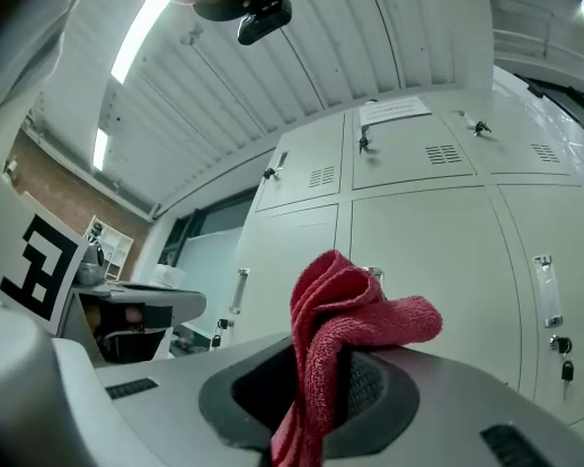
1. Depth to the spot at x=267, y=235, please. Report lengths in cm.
42.2 cm or so.
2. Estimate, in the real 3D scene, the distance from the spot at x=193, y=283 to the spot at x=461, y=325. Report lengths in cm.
Approximately 255.6 cm.
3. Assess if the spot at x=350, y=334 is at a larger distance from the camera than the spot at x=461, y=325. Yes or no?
No.
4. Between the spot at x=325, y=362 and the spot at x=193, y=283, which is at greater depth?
The farther one is the spot at x=193, y=283.
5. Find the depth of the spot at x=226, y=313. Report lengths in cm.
37.3 cm, roughly.
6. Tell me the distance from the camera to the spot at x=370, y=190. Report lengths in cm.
Maybe 32.1 cm.
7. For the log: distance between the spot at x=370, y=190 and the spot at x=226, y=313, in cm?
Approximately 42.7 cm.
